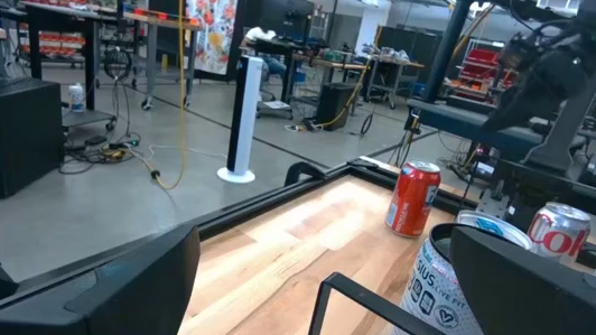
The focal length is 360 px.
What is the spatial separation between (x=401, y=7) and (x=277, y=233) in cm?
494.1

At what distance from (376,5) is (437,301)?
5230 millimetres

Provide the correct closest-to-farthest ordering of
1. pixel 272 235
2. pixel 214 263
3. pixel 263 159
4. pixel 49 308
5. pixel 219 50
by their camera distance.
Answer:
pixel 49 308, pixel 214 263, pixel 272 235, pixel 263 159, pixel 219 50

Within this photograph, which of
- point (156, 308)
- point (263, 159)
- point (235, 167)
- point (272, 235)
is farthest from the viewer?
point (263, 159)

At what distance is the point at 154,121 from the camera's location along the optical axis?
11.231 feet

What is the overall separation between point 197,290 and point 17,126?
6.645ft

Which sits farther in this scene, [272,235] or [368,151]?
[368,151]

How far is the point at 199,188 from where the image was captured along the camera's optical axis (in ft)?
7.643

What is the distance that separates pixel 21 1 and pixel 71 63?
1144mm

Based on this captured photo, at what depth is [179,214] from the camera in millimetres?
1997

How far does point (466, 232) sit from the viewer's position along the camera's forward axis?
0.100 metres

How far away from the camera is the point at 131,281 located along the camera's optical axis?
6.8cm

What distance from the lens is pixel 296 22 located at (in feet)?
14.224

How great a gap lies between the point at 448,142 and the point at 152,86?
126.49 inches

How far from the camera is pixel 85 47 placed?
2.966m

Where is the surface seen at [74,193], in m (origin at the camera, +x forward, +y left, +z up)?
(2.014, 1.264, -0.146)

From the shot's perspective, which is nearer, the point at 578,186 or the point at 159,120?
the point at 578,186

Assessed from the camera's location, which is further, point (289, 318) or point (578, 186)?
point (578, 186)

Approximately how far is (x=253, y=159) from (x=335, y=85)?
5.207 feet

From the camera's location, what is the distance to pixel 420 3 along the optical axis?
184.84 inches

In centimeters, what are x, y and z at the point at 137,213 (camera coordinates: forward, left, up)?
(193.2, 86.8, -24.8)

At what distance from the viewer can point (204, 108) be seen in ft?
13.647

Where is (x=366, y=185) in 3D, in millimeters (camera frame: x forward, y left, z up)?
(807, -152, -40)
